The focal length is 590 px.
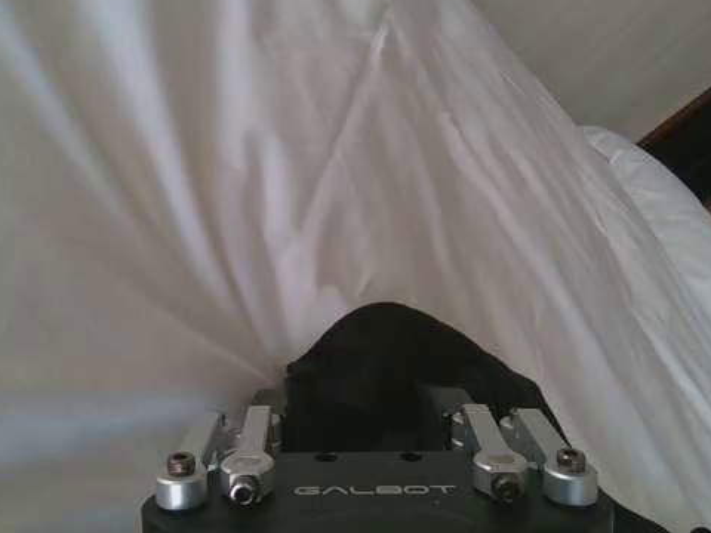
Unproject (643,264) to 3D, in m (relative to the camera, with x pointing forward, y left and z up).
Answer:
(0.710, -0.342, 0.003)

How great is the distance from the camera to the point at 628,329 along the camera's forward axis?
513mm

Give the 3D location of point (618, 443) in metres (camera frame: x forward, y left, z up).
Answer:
(0.367, -0.162, -0.109)

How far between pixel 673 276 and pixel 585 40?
9.144ft

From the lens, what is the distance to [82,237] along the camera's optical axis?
15.9 cm

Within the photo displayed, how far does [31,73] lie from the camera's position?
0.593 ft

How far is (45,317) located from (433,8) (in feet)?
2.636

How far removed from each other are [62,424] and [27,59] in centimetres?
12.3

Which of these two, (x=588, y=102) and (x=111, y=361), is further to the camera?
(x=588, y=102)

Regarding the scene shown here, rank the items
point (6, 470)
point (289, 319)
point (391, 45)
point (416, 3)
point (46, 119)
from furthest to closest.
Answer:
point (416, 3), point (391, 45), point (289, 319), point (46, 119), point (6, 470)

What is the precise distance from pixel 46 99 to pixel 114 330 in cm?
8.2

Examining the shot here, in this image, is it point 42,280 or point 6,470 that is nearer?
point 6,470

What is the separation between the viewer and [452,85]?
61.2cm

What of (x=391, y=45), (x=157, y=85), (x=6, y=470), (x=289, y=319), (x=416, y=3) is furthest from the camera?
(x=416, y=3)

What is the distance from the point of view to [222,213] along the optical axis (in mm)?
217

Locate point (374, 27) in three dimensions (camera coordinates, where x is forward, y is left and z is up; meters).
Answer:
(0.508, -0.016, 0.208)

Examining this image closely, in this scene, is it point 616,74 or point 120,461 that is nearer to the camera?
point 120,461

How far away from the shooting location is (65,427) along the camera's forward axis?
0.128m

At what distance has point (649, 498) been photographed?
354 mm

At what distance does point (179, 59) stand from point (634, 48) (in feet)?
11.370

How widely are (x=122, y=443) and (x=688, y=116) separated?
3.714 metres

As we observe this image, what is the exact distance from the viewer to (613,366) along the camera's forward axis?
1.411ft

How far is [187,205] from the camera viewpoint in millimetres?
202
